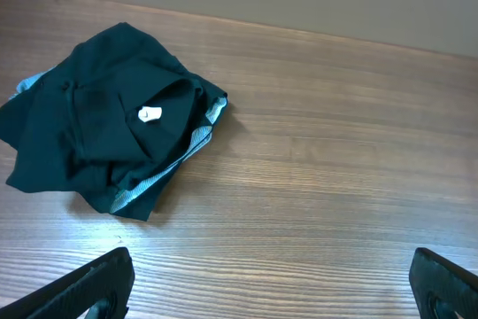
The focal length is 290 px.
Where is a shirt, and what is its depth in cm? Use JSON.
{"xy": [106, 125], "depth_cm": 36.2}
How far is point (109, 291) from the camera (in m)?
0.082
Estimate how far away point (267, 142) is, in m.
0.525
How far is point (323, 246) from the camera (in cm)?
46.8
